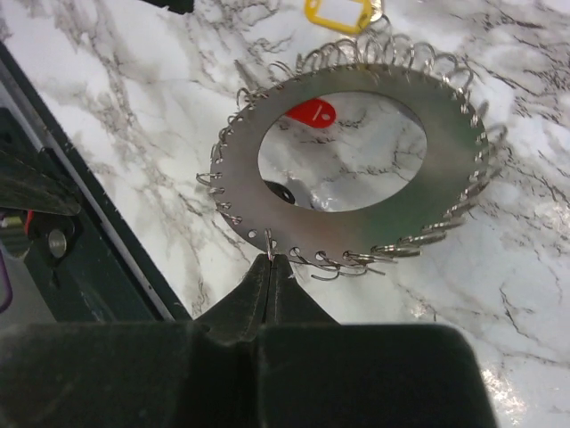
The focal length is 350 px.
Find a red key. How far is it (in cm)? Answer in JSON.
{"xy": [315, 113], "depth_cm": 21.7}
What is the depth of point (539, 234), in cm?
18.3
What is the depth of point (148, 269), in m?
0.32
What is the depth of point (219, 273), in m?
0.28
